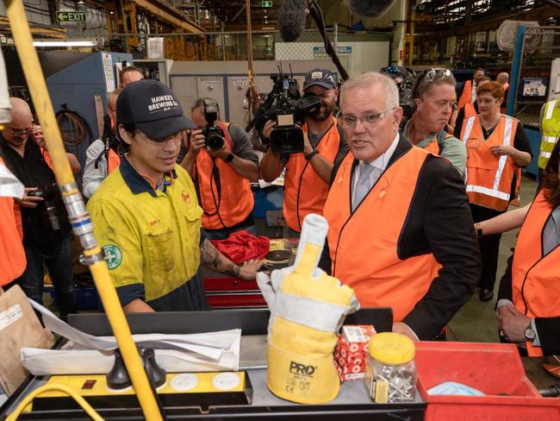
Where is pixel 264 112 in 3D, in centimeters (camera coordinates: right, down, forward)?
(-10, -63, 271)

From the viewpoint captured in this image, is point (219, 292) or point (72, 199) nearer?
point (72, 199)

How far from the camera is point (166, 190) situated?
5.58ft

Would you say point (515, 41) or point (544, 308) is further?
point (515, 41)

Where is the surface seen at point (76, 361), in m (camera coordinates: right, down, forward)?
(-0.42, 0.31, 0.86)

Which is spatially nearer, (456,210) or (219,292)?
(456,210)

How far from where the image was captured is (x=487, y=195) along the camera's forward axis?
3.58m

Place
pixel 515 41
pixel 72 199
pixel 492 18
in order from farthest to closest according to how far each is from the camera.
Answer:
pixel 492 18 → pixel 515 41 → pixel 72 199

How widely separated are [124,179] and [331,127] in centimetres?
164

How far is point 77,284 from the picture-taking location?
3.67 metres

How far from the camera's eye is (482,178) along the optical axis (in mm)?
3592

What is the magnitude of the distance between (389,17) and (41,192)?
12.9m

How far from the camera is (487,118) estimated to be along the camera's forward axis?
3.63 m

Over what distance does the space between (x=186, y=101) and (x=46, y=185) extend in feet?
17.9

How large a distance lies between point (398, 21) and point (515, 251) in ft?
38.6

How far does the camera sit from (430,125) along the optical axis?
2.42m

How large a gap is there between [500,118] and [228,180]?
240 centimetres

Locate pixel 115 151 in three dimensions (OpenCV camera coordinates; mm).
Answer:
(-1215, -435, 3076)

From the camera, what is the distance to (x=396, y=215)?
1475mm

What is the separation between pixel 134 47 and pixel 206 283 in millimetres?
7238

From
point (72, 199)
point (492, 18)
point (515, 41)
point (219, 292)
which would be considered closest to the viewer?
point (72, 199)

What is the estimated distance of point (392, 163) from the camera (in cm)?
157

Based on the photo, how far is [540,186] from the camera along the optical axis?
71.6 inches
